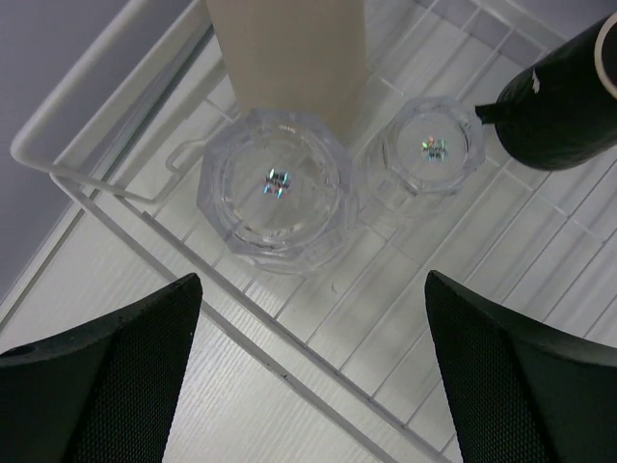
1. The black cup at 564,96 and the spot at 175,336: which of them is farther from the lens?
the black cup at 564,96
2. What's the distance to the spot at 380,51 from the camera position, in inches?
roughly 11.8 in
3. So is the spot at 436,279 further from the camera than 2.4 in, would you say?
yes
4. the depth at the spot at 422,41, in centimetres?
roughly 29.8 cm
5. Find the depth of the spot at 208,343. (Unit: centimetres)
roughly 29.0 cm
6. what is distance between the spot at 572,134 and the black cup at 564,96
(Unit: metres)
roughly 0.022 m
